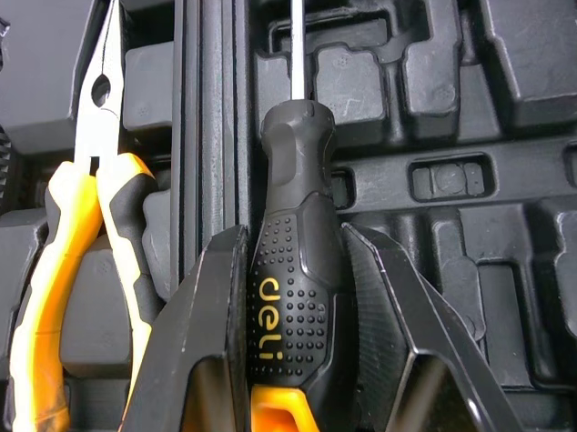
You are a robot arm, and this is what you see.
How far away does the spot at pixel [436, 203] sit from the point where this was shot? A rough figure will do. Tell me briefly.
Around 4 in.
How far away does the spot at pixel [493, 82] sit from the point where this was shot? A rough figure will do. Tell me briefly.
Around 4 in.
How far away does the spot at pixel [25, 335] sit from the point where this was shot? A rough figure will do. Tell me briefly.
Around 5 in.
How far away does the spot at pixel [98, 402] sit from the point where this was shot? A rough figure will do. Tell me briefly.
Around 5 in.
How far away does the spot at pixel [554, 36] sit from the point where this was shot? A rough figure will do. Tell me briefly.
Around 4 in.
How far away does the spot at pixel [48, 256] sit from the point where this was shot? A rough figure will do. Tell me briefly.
Around 5 in.
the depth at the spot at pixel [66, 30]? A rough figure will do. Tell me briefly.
The camera is 6 in from the spot at pixel [66, 30].
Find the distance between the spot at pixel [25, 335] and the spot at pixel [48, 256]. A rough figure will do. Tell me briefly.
About 1 in.
